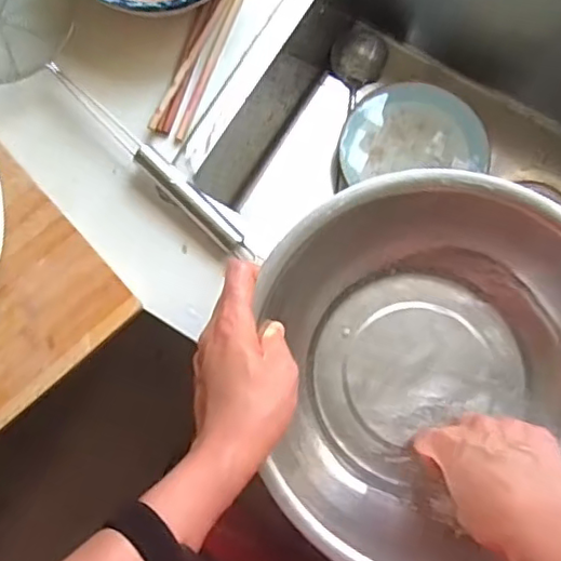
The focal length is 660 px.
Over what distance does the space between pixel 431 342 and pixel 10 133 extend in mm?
411

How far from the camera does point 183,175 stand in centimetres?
57.4

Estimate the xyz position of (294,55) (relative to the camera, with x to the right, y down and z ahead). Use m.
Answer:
(0.014, -0.230, 0.670)

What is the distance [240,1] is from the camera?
60.8 centimetres

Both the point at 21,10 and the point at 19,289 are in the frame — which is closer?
the point at 19,289

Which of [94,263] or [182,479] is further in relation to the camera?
[94,263]

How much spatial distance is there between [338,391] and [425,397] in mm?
68

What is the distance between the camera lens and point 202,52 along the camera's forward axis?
23.34 inches

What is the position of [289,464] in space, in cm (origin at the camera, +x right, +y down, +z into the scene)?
(0.6, 14.6, 53.4)

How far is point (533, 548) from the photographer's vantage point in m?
0.40

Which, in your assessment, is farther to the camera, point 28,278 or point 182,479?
point 28,278

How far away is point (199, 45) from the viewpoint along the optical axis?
59.1 centimetres

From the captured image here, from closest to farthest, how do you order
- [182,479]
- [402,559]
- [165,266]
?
[182,479] → [402,559] → [165,266]

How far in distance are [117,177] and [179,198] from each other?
6.4cm

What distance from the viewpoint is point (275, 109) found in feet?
2.37

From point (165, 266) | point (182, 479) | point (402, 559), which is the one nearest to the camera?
point (182, 479)

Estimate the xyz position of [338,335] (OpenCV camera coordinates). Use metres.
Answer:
(0.048, 0.046, 0.559)

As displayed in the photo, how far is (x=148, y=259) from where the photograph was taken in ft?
1.88

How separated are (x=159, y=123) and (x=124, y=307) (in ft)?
0.55

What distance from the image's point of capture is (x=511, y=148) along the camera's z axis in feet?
2.68

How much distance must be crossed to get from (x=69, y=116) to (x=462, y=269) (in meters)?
0.37

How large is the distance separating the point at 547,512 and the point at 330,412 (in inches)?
7.34

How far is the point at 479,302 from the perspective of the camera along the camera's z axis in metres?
0.56
